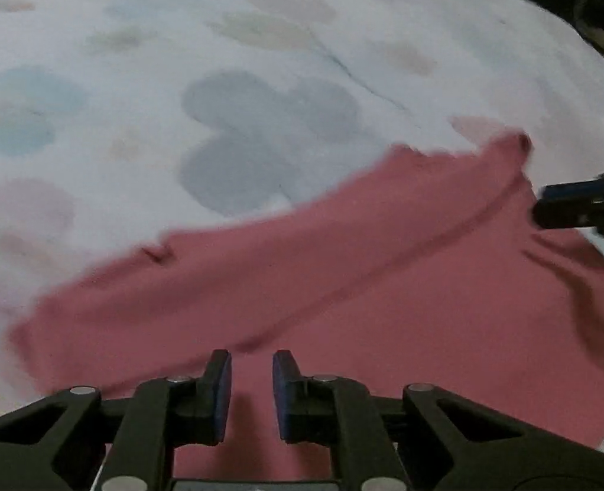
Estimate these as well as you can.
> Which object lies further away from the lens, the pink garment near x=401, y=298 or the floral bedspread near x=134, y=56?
the floral bedspread
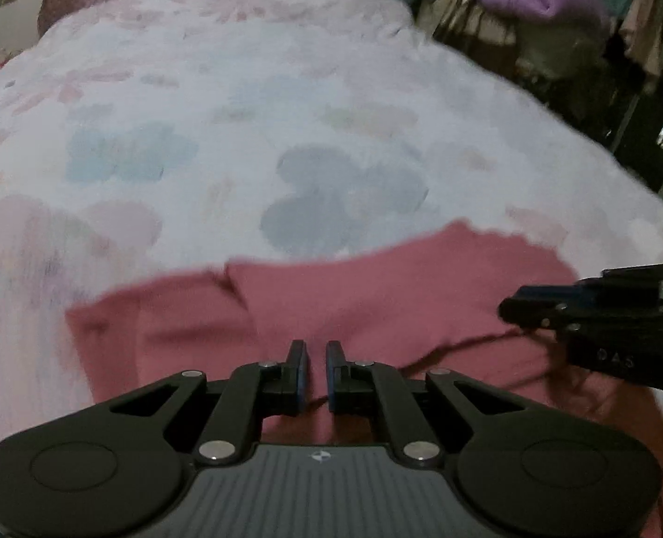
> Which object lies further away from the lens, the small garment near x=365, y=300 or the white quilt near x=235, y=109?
the white quilt
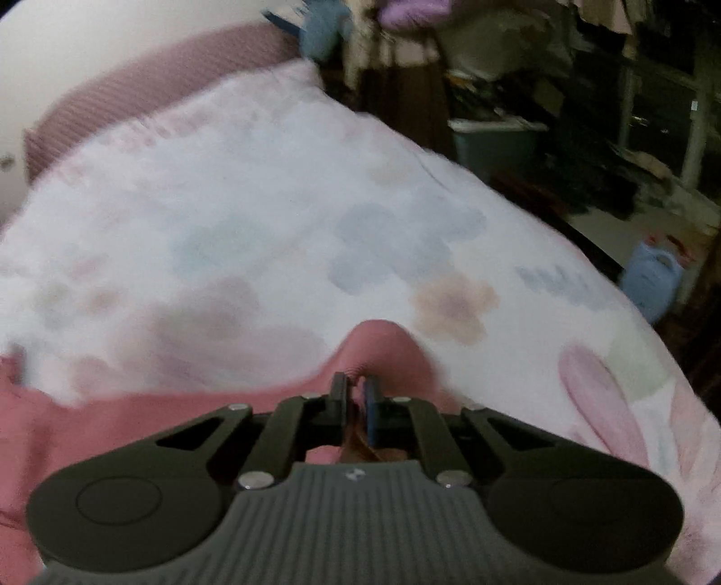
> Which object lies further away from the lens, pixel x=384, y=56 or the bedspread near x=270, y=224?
pixel x=384, y=56
